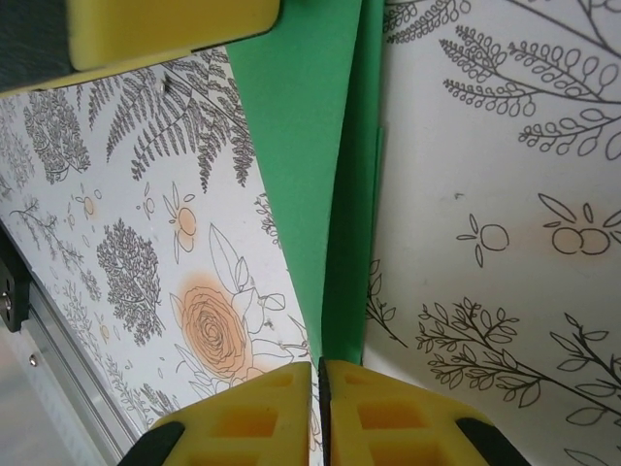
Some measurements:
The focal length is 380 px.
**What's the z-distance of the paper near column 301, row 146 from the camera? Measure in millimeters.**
roughly 97 mm

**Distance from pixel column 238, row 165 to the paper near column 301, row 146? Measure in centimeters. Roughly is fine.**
roughly 3 cm

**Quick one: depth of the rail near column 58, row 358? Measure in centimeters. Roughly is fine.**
roughly 27 cm

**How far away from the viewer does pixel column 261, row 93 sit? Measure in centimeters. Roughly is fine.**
roughly 10 cm

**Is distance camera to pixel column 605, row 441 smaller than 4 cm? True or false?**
false

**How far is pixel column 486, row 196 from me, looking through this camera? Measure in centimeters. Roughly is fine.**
roughly 8 cm

